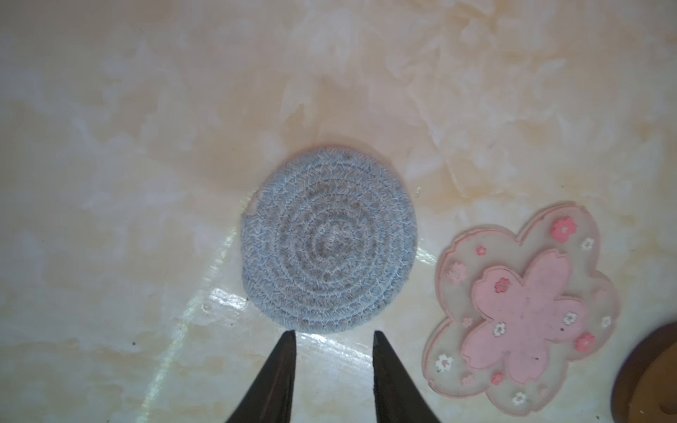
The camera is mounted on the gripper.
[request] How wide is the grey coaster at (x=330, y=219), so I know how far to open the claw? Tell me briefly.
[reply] The grey coaster at (x=330, y=219) is approximately 4.1 in in width.
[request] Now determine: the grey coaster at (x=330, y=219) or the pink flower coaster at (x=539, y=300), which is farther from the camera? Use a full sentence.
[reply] Out of the grey coaster at (x=330, y=219) and the pink flower coaster at (x=539, y=300), the one further from the camera is the pink flower coaster.
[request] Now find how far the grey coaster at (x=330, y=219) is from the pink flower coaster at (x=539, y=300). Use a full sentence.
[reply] In the real scene, the pink flower coaster at (x=539, y=300) and the grey coaster at (x=330, y=219) are separated by 6.4 in, point to point.
